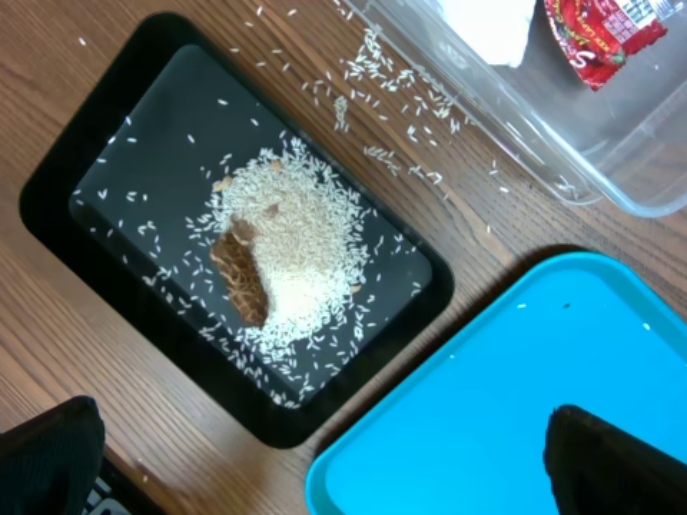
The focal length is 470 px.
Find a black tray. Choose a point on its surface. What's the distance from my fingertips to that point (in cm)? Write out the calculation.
Where the fingertips would meet: pixel (322, 423), depth ≈ 9.5 cm
Black tray: pixel (75, 200), depth ≈ 35.6 cm
Forward = object depth - fingertip depth = 35.6 - 9.5 = 26.1 cm
Right of the fingertips ≈ -19.3 cm
Down from the fingertips ≈ -7.9 cm
Straight-line distance = √(forward² + right² + down²) = √(26.1² + (-19.3)² + (-7.9)²) = 33.4 cm
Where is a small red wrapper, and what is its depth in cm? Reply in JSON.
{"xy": [606, 29], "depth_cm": 27.7}
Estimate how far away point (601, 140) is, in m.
0.306
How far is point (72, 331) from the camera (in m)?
0.381
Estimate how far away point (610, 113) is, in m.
0.301
